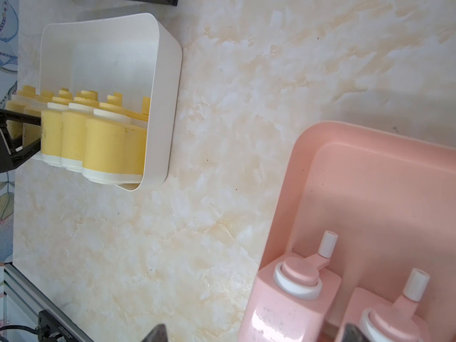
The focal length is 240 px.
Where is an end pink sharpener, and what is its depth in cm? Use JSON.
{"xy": [294, 287], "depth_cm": 16.2}
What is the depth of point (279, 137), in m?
0.24
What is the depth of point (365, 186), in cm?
20.4
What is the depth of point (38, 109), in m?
0.32
